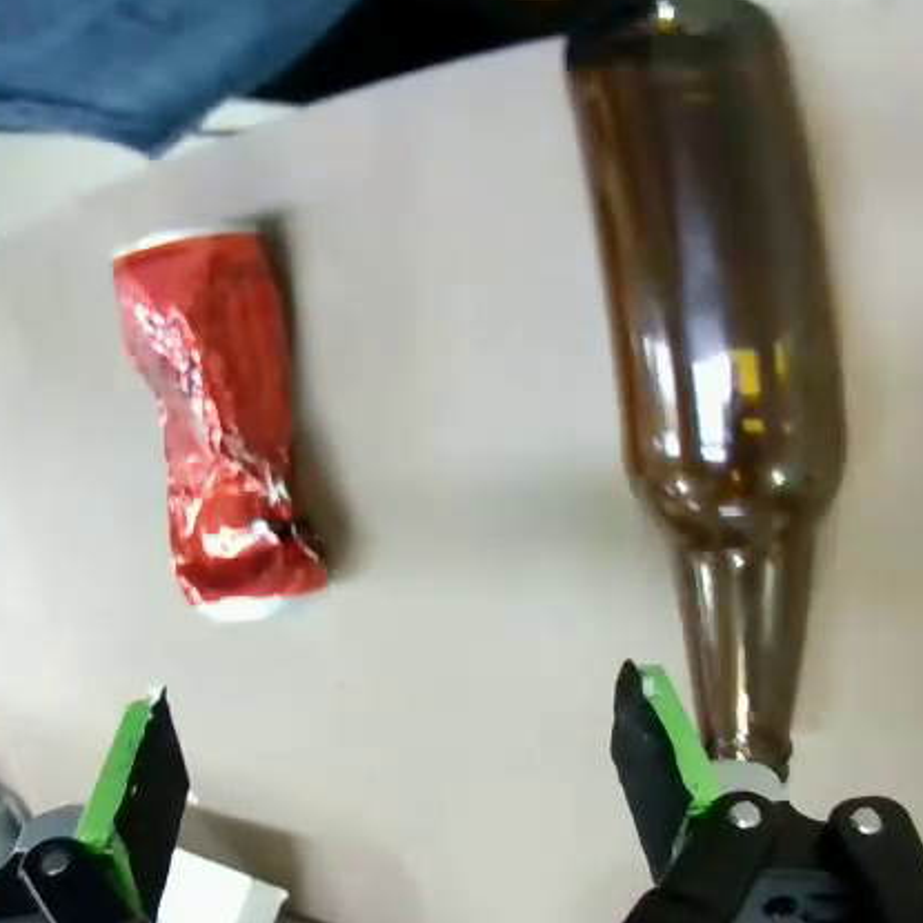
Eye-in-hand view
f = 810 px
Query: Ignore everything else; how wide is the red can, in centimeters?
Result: My estimate is 4.3 cm.
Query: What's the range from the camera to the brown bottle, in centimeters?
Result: It's 14.3 cm away.
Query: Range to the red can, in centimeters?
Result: It's about 23.6 cm away.
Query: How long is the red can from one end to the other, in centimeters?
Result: 12.5 cm or so.
